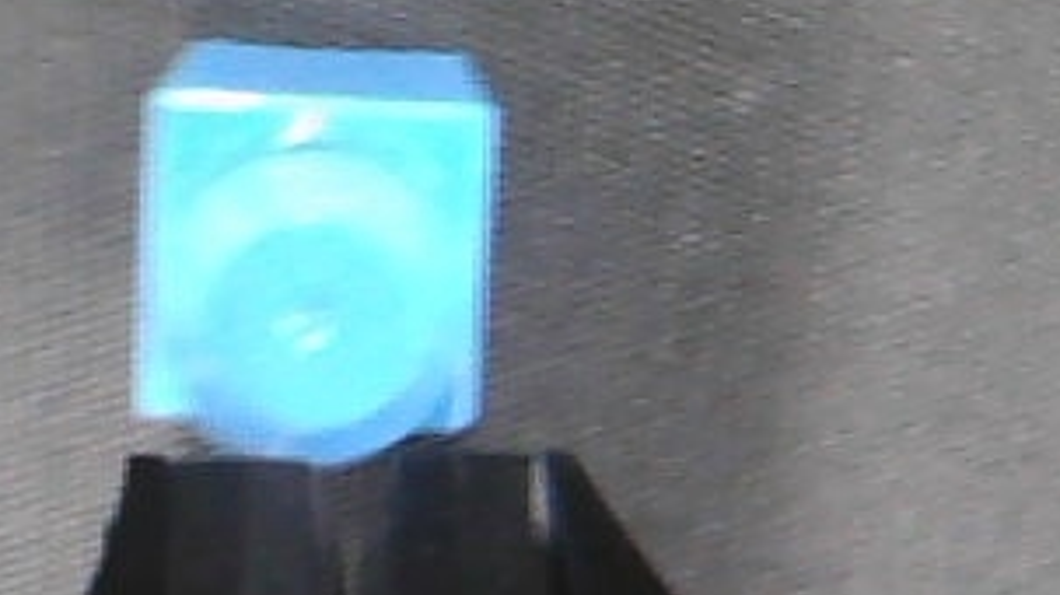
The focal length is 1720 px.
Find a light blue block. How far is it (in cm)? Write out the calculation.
Pixel: (316, 183)
Edges: (142, 245), (488, 262)
Span in the image = √((488 - 142)² + (262 - 245)²) = 346 px
Physical span ≈ 3.1 cm
Depth = focal length × physical span / span in the image = 1720 × 3.1 / 346 = 15.4 cm
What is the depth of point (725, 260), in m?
0.195
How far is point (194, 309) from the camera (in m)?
0.151
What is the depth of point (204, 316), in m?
0.150
